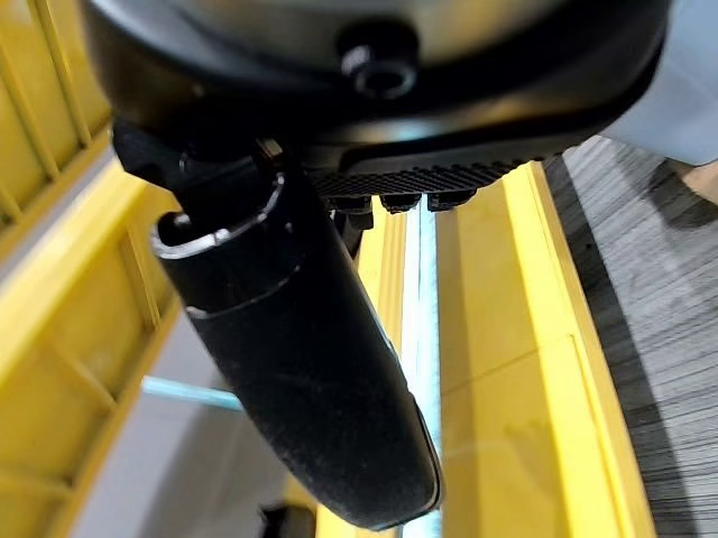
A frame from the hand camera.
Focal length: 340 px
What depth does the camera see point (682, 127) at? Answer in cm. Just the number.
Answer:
41.9
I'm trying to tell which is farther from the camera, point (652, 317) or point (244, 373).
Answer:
point (652, 317)
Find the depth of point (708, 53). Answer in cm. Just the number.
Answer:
34.1
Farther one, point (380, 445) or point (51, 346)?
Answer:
point (51, 346)
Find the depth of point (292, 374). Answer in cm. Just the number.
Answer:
6.1
